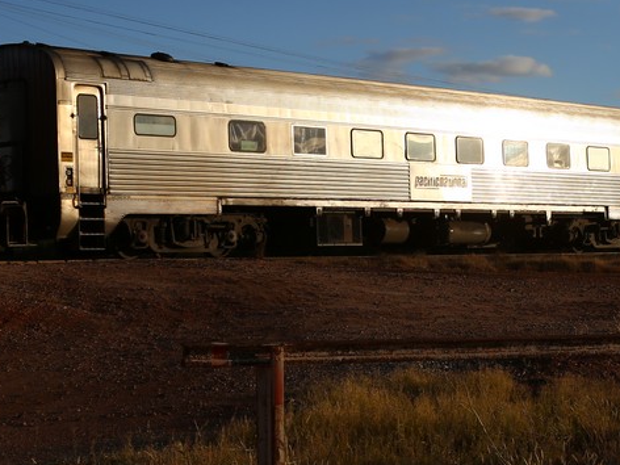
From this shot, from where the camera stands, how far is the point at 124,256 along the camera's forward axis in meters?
22.6

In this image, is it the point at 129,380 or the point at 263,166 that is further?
the point at 263,166

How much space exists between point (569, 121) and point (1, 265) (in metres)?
14.4

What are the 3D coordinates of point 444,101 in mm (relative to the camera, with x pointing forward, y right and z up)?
(26605, 2770, 2692)

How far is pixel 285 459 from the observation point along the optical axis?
7240 mm

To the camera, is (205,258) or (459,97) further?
(459,97)

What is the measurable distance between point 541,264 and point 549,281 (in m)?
2.65

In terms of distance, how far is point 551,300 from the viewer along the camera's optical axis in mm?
21553

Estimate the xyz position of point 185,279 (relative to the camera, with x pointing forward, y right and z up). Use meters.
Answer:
(20.13, -1.84, -0.70)

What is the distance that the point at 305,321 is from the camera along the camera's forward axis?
17.8m

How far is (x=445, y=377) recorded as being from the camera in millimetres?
13097

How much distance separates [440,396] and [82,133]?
11203 millimetres

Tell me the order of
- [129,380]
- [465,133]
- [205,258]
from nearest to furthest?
1. [129,380]
2. [205,258]
3. [465,133]

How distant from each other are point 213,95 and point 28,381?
372 inches

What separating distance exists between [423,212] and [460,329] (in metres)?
9.29

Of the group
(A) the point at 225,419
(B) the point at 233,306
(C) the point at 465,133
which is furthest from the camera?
(C) the point at 465,133

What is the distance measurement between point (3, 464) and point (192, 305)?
8.16 m

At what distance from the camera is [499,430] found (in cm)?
999

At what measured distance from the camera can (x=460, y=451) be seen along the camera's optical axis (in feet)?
31.7

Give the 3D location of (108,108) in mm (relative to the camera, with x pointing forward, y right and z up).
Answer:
(21590, -3221, 2020)

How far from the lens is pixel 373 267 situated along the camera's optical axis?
950 inches

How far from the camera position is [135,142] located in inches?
858

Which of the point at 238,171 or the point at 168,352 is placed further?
the point at 238,171
